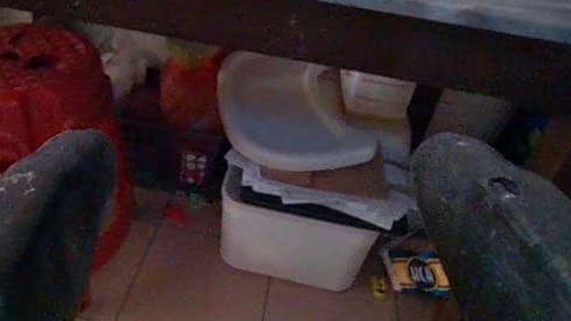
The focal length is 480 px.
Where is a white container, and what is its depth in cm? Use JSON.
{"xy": [307, 251], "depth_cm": 93.9}
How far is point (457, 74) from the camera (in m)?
0.482
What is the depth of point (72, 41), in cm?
81.2
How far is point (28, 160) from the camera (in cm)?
8.0
